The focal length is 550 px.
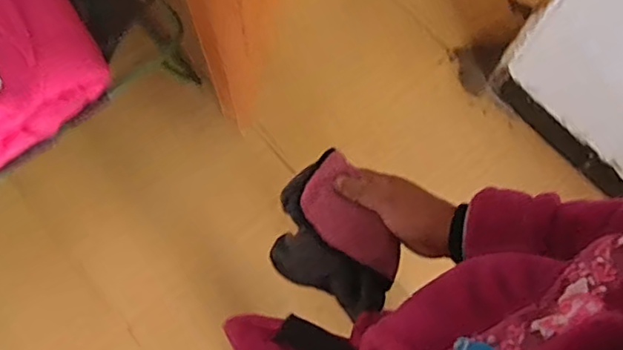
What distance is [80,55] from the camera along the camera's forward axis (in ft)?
4.15

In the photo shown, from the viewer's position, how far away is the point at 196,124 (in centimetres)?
154.7

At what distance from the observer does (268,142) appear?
5.016ft

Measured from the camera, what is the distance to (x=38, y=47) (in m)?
1.19

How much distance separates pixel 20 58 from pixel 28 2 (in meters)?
0.16

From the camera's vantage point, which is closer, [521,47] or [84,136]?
[521,47]

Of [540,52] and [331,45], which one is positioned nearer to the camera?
[540,52]

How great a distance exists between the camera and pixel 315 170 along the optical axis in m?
0.55

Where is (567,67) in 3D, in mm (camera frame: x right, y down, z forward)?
(607, -256, 1299)

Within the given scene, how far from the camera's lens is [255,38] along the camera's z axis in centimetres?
147.1

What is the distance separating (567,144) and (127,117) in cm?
121.6

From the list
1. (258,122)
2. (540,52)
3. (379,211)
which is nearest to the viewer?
(379,211)

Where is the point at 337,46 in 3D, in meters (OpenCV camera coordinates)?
(0.073, -0.367, 1.557)

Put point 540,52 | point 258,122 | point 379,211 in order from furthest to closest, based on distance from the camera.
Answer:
point 258,122 → point 540,52 → point 379,211

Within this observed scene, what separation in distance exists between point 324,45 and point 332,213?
3.582 ft

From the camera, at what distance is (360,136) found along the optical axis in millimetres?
1594

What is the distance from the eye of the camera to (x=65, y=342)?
60.51 inches

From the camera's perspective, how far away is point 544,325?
0.28 m

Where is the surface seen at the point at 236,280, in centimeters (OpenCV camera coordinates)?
(-21.5, 30.4, 157.4)

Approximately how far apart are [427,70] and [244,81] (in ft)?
1.77

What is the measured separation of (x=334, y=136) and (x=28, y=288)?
3.156 ft

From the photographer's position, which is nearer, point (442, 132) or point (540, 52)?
point (540, 52)

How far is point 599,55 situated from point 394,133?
0.57 m
